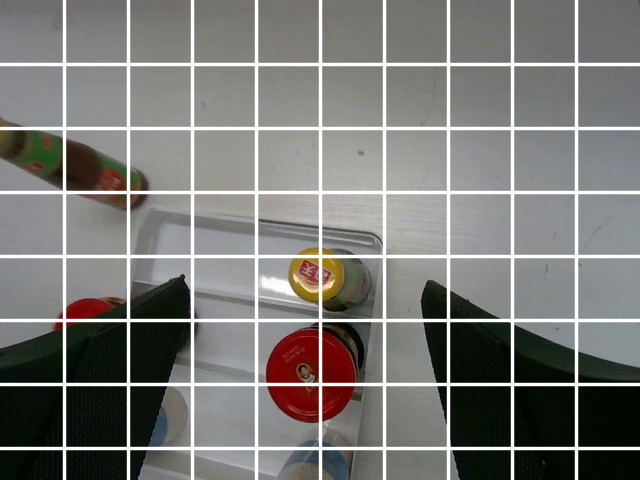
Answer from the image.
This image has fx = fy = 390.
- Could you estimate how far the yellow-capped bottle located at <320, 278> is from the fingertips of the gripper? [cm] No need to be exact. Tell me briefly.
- The distance separating the yellow-capped bottle located at <320, 278> from the fingertips is 8 cm.
